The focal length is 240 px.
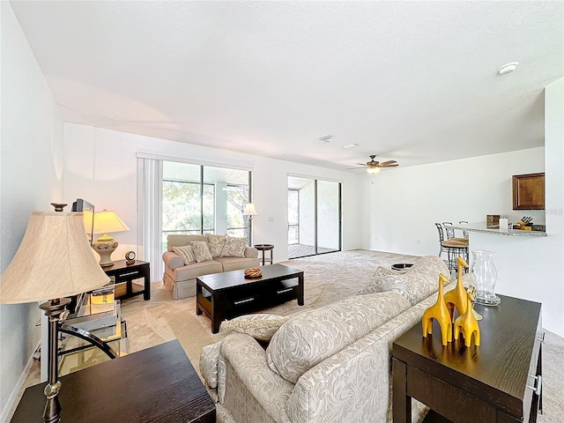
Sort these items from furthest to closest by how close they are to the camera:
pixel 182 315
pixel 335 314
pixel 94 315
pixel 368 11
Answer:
pixel 182 315, pixel 94 315, pixel 368 11, pixel 335 314

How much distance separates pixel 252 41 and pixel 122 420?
2.33 m

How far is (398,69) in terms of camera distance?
2.25 m

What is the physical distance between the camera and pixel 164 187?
4.74m

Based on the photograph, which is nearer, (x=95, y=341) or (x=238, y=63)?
(x=95, y=341)

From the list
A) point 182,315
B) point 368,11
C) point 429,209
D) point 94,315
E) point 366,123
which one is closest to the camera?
point 368,11

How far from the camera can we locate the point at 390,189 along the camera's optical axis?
7645 millimetres

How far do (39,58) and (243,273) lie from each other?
2.95 m

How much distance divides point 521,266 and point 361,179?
565 centimetres

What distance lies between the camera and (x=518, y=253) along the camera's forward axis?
3.11 meters

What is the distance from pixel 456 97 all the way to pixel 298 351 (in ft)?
10.8

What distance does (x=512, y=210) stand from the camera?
5383mm

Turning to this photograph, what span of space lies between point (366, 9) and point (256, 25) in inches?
29.4

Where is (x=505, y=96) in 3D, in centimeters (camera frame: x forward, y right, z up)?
(282, 259, 133)

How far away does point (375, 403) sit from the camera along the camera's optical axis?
41.4 inches

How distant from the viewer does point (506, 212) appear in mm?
5500

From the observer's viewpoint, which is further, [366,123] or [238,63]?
[366,123]

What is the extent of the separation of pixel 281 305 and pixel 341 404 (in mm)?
2599

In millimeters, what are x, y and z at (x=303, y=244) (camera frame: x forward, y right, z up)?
(8555, 758, -1160)

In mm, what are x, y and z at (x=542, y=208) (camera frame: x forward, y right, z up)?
(4664, 4983, 59)

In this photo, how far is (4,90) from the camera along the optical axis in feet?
5.07

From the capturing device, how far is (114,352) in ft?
5.67
